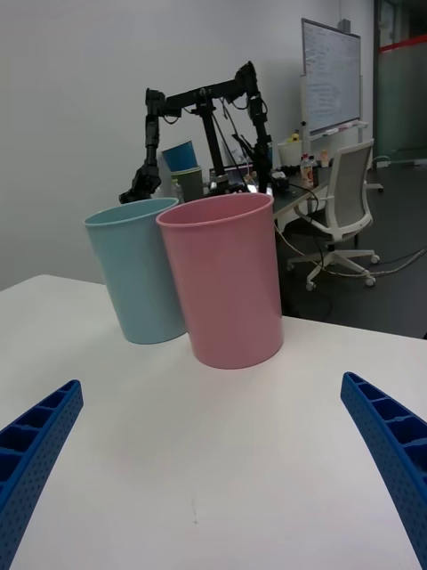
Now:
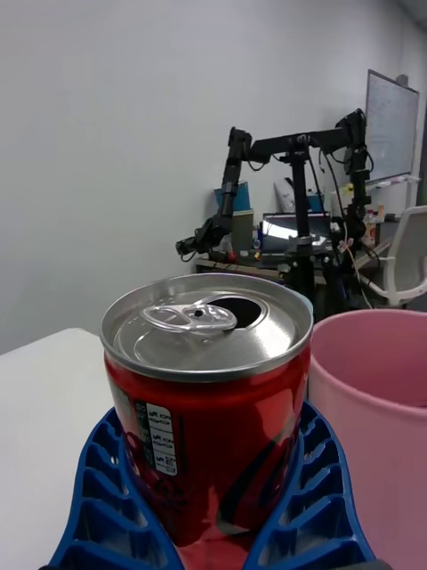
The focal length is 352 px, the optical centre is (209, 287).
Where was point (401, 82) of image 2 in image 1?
[343, 27]
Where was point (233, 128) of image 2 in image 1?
[148, 89]
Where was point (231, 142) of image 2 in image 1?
[147, 101]
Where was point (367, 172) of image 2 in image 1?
[264, 114]
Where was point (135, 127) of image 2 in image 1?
[76, 99]
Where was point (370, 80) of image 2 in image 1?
[305, 29]
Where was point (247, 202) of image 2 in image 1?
[194, 160]
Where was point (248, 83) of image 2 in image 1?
[182, 44]
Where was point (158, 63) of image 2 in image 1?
[89, 34]
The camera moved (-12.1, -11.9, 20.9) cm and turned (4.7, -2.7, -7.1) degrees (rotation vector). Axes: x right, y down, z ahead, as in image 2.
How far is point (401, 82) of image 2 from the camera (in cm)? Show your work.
Match in image 1: (343, 27)
Lens distortion: too large to triangulate
Depth ≈ 436.6 cm
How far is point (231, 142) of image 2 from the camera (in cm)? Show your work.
Match in image 1: (147, 101)
Lens distortion: small
Corrected for the turn = (147, 101) rotated by (-4.7, 2.7, 7.1) degrees = (187, 132)
Disparity in x = 187 - 231 = -44 px
Pixels from centre = 187 - 209 = -22 px
Depth = (focal length × move right - pixels from centre × move ahead) / disparity = (352 × (-12.1) - (-22) × 20.9) / (-44) = (-4259.2 - (-459.8)) / (-44) = -3799.4 / (-44) = 86.4 cm
